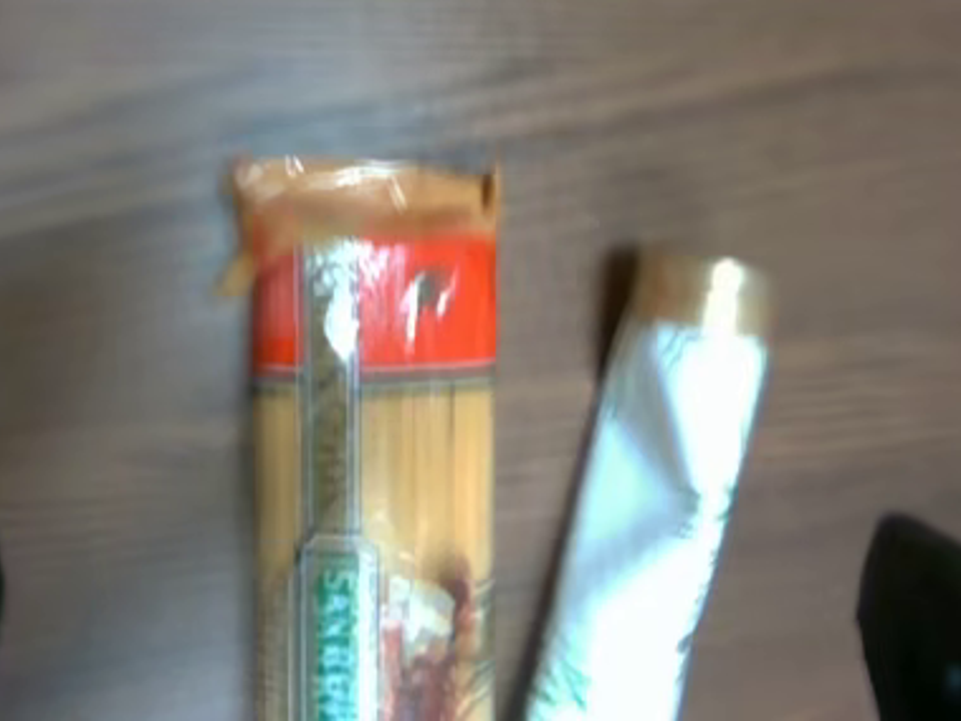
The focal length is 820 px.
Prompt: How far are you from the long pasta packet near (360,266)? Measure from the fingertips.
Response: The distance from the fingertips to the long pasta packet near (360,266) is 6.7 inches.

